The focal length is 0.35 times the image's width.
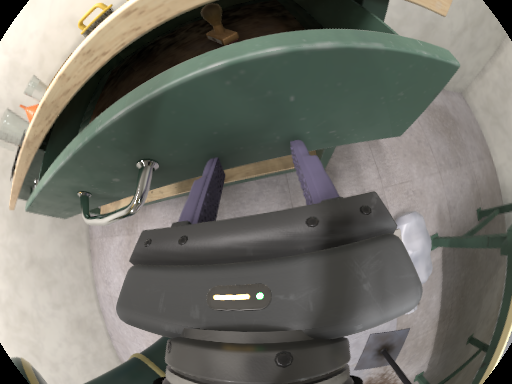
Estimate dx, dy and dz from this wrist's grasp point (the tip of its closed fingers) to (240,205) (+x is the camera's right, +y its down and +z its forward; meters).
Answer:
(-0.082, 0.100, 0.793)

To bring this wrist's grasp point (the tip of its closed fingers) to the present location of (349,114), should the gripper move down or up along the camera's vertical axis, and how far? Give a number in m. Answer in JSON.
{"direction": "up", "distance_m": 0.028}

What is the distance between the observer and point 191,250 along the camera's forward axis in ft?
0.203

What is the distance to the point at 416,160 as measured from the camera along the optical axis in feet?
2.566

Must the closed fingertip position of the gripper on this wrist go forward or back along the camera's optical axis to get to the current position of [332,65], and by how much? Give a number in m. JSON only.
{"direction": "back", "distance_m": 0.083}

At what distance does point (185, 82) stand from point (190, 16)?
1.579 feet

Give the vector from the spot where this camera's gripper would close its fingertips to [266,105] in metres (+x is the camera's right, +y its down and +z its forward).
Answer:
(0.006, -0.022, -0.055)

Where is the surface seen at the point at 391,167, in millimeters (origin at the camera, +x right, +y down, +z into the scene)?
(776, -140, 815)

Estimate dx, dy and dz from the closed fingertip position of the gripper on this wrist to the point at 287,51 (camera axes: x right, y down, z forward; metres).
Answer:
(0.013, -0.032, -0.091)

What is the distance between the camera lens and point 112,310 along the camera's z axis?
0.973 m

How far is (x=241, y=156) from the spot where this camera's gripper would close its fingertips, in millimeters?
15

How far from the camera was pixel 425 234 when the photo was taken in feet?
1.908

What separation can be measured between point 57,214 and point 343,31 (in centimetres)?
49.3

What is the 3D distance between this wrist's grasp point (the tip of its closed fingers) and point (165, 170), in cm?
8.5

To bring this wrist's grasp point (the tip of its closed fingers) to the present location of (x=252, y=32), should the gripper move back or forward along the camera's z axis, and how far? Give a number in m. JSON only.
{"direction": "forward", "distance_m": 0.067}

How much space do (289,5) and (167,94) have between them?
0.419 metres

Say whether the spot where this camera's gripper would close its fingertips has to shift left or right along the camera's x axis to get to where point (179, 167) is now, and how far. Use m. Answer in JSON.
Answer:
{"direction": "left", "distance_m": 0.070}

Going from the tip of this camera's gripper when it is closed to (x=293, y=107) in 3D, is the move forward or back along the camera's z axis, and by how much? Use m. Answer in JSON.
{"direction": "back", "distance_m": 0.051}

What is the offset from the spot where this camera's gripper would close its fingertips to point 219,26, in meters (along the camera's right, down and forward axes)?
(-0.058, -0.234, 0.043)

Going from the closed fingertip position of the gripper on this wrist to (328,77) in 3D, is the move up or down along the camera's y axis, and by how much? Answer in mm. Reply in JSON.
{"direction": "up", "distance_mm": 32}
